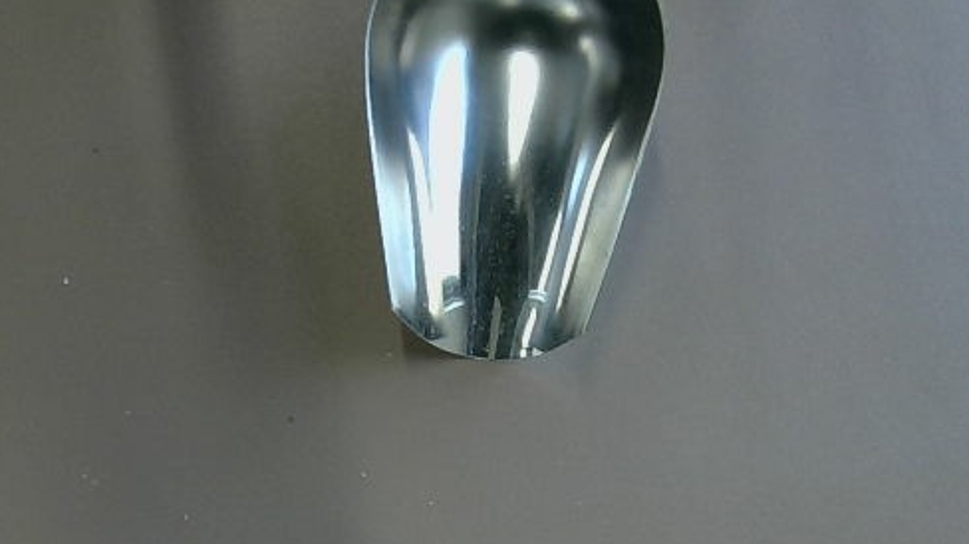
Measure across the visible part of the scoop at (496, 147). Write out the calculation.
Real span ≈ 9.1 cm
Edges: (370, 147), (644, 147)
Span in the image = 644 - 370 = 274 px
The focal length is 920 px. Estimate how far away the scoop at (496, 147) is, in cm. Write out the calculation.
Depth = focal length × real span / span in the image = 920 × 9.1 / 274 = 30.6 cm
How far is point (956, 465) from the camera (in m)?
0.33
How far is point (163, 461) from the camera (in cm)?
33.7
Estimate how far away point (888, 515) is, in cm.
33.1
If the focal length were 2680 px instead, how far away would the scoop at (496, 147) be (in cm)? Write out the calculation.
Depth = focal length × real span / span in the image = 2680 × 9.1 / 274 = 89.0 cm
